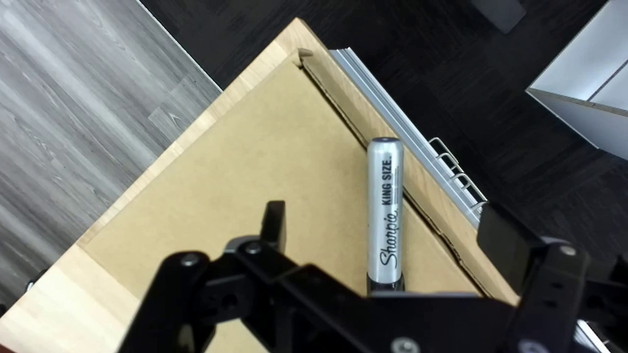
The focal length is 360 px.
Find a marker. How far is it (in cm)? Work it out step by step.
Pixel: (384, 211)
Edge pixels: (368, 214), (402, 214)
Size in the image = 402 - 368 = 34 px
True size ~ 2.0 cm
Depth = focal length * true size / size in the image = 360 * 2.0 / 34 = 21.2 cm
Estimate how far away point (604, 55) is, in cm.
84.7
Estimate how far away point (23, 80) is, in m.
1.25
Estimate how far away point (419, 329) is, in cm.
7.9
